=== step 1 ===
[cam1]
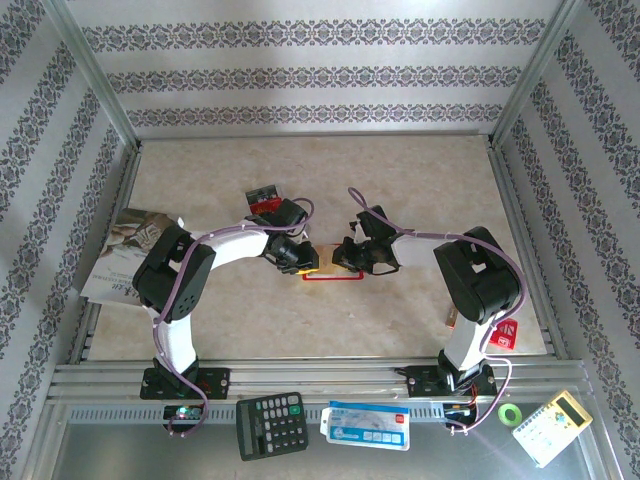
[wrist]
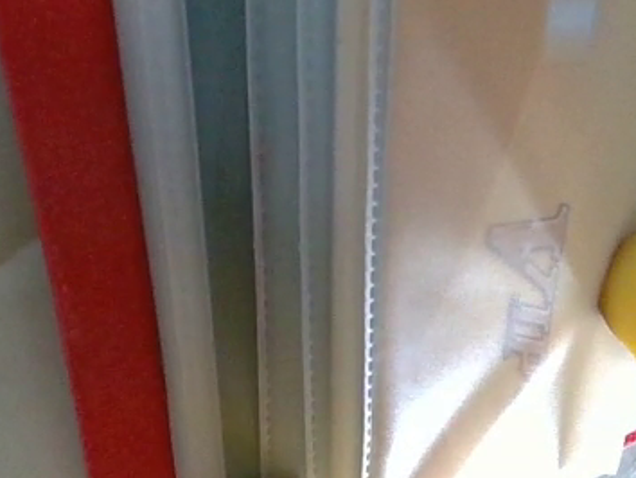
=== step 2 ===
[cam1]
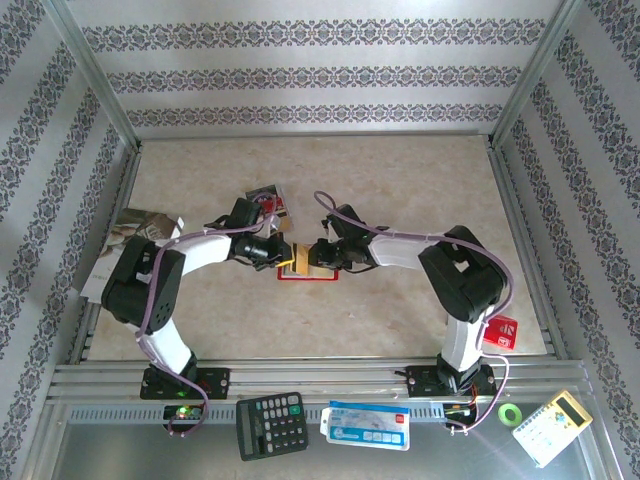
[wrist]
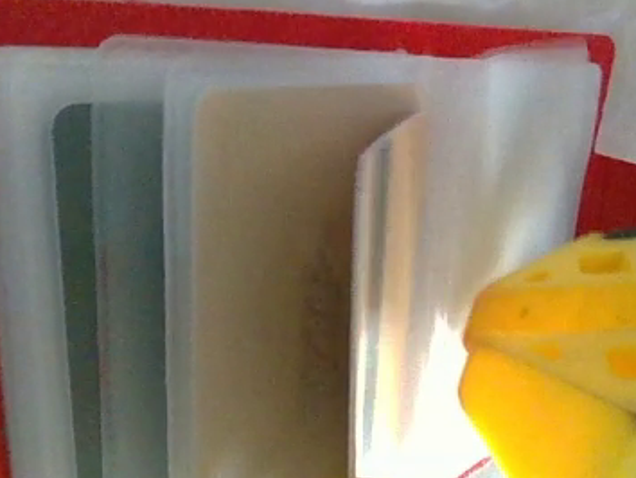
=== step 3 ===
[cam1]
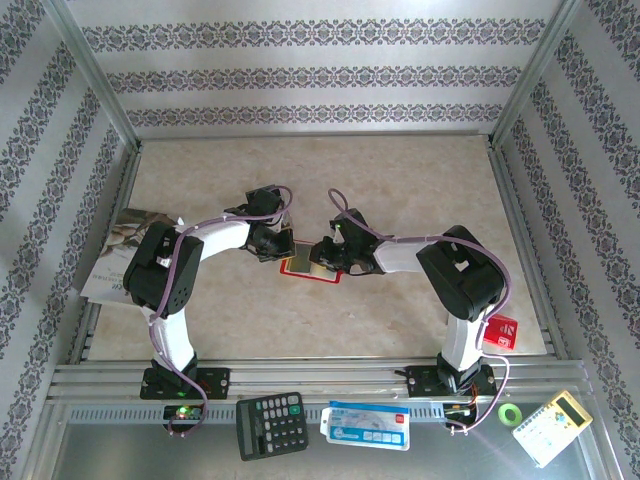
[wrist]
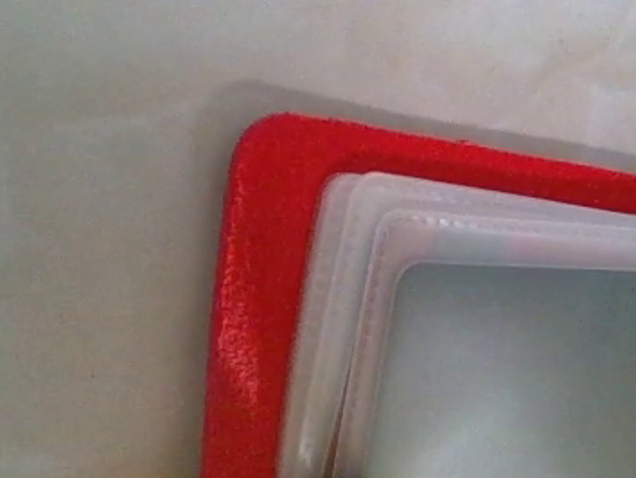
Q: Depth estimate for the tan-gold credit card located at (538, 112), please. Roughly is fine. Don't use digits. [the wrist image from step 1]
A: Eight centimetres.
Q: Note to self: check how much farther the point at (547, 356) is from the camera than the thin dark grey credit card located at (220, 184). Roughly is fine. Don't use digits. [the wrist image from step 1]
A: Three centimetres.
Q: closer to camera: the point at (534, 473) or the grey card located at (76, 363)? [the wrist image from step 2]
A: The grey card located at (76, 363).
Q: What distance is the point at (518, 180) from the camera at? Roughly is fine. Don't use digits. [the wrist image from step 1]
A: Nine centimetres.
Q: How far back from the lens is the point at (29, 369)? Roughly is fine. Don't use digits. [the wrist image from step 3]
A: Eight centimetres.
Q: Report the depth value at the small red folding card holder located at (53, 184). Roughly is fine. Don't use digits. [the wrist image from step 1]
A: Seven centimetres.
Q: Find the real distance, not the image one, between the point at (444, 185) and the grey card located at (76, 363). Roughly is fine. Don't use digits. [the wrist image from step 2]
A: Eight centimetres.
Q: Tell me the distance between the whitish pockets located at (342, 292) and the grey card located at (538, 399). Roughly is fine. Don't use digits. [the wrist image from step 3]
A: Four centimetres.
